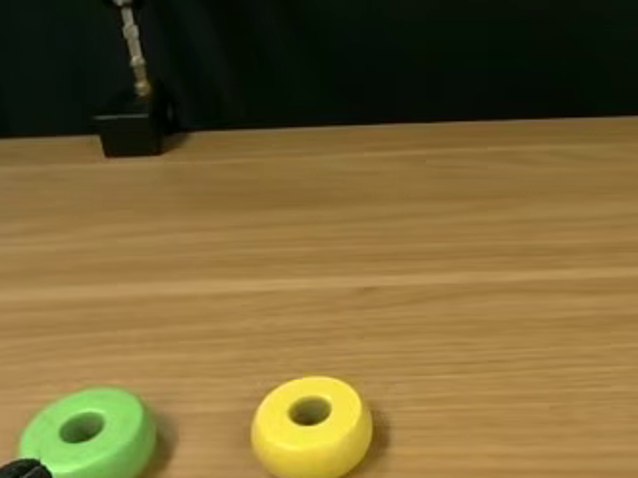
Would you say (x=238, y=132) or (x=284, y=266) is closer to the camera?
(x=284, y=266)

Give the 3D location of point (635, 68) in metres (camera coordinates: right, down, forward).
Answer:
(0.301, -0.163, 0.680)

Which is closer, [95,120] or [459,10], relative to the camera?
[95,120]

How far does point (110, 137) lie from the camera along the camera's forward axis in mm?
610

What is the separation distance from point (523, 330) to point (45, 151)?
434 mm

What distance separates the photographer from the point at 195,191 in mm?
546

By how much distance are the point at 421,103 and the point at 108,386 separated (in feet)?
1.501

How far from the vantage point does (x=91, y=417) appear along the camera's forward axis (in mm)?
328

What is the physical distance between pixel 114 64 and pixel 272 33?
0.506 ft

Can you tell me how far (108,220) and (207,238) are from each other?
3.03 inches

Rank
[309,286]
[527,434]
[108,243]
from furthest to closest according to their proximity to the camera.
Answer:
[108,243]
[309,286]
[527,434]

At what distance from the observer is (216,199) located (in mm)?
534

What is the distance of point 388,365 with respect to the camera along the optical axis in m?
0.362

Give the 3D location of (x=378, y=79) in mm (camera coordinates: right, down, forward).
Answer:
(59, -155, 725)

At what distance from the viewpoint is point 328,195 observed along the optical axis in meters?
0.520

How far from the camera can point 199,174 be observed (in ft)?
1.877

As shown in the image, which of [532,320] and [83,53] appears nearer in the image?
[532,320]

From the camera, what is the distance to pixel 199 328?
0.405m

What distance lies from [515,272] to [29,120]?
55.7 cm

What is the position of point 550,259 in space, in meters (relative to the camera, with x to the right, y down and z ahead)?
(0.135, 0.012, 0.424)

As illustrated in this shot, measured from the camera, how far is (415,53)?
0.705 meters

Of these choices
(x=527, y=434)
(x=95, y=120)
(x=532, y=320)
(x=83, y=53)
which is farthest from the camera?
(x=83, y=53)

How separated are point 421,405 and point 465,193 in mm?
206
